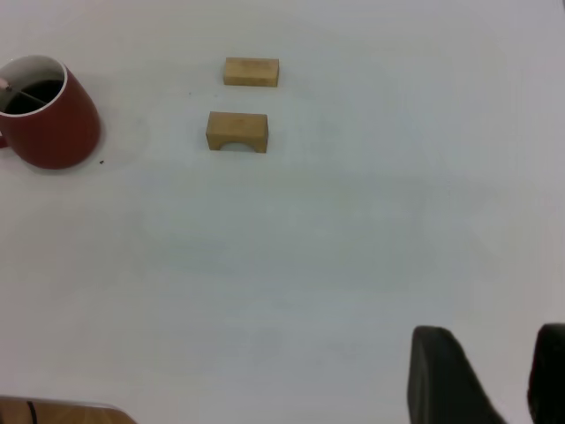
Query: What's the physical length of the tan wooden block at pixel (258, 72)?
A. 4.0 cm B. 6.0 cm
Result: B
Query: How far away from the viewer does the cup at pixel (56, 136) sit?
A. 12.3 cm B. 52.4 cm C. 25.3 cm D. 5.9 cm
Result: B
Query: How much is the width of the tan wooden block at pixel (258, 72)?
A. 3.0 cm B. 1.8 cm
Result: A
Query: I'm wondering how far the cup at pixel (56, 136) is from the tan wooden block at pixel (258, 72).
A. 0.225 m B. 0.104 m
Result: A
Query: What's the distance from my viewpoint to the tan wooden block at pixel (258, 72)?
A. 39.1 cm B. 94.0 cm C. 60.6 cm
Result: C
